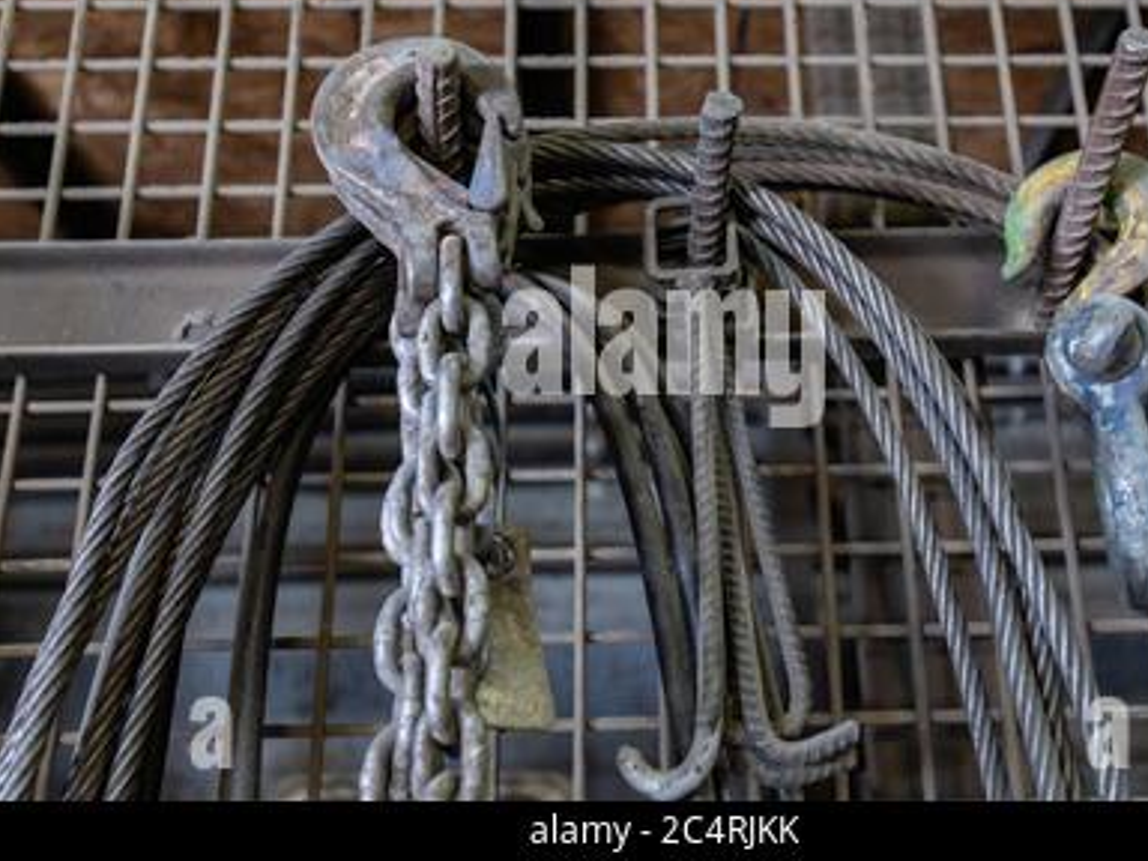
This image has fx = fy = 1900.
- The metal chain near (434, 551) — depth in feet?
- Approximately 3.3 ft
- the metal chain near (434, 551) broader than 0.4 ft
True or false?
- False
